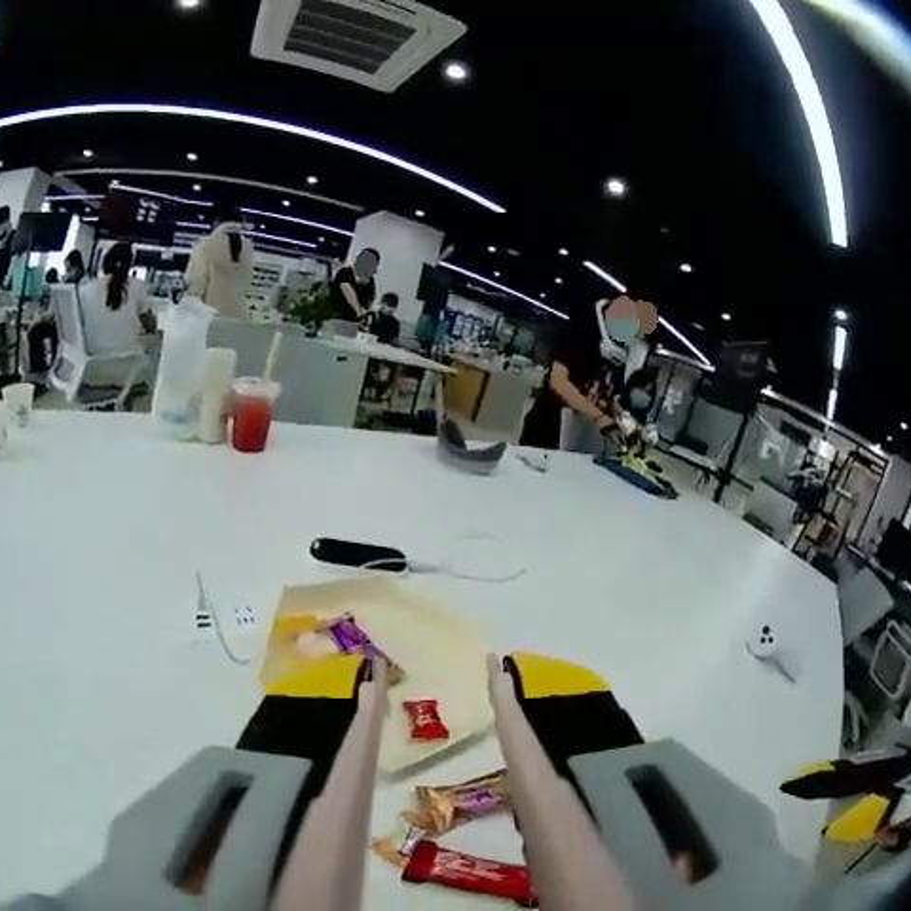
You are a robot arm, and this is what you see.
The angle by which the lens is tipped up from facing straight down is 73 degrees.
